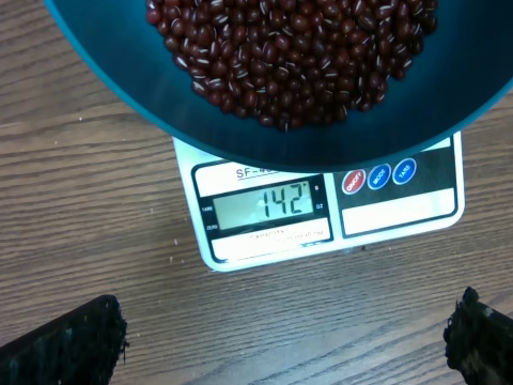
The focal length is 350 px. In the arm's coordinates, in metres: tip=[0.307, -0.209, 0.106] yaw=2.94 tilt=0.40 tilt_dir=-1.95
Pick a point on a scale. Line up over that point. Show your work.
Scale: pixel (273, 217)
Where the gripper would land: (279, 242)
Error right in the image ≈ -0.004 m
Error up in the image ≈ 0.014 m
Image right, in the arm's axes = (cos(yaw), sin(yaw)) = (cos(2.94), sin(2.94)) = (-0.980, 0.200)
Image up, in the arm's axes = (-sin(yaw), cos(yaw)) = (-0.200, -0.980)
Move = error right × image right + error up × image up = -0.004 × (-0.980, 0.200) + 0.014 × (-0.200, -0.980) = (0.001, -0.015) m
Goal = tip + move = (0.307, -0.209) + (0.001, -0.015) = (0.308, -0.224) m
Length of the move = √(0.001² + (-0.015)²) = 0.015 m
Lined up to begin with (within 0.02 m)? 0.015 < 0.02, so yes
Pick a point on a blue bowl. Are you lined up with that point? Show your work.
Blue bowl: pixel (488, 41)
Where the gripper would land: (279, 242)
Error right in the image ≈ 0.072 m
Error up in the image ≈ 0.088 m
Image right, in the arm's axes = (cos(yaw), sin(yaw)) = (cos(2.94), sin(2.94)) = (-0.980, 0.200)
Image up, in the arm's axes = (-sin(yaw), cos(yaw)) = (-0.200, -0.980)
Move = error right × image right + error up × image up = 0.072 × (-0.980, 0.200) + 0.088 × (-0.200, -0.980) = (-0.088, -0.072) m
Goal = tip + move = (0.307, -0.209) + (-0.088, -0.072) = (0.219, -0.281) m
Length of the move = √((-0.088)² + (-0.072)²) = 0.114 m
Lined up (within 0.02 m)? 0.114 ≥ 0.02, so no
